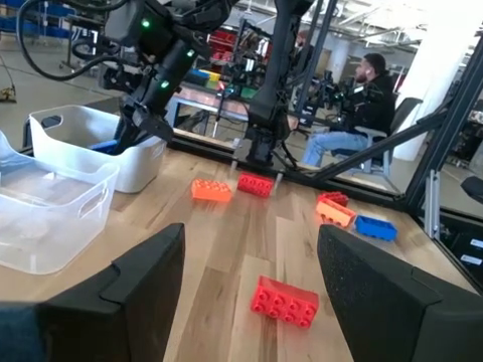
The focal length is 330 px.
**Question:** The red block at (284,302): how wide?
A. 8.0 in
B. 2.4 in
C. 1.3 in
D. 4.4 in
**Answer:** C

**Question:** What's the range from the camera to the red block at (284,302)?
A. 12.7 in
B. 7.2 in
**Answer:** A

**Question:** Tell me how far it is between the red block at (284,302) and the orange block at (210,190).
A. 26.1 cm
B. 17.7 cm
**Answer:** A

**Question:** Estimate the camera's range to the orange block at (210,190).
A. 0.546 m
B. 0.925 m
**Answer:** A

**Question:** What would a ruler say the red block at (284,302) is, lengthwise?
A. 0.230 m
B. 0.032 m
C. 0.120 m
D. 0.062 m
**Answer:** D

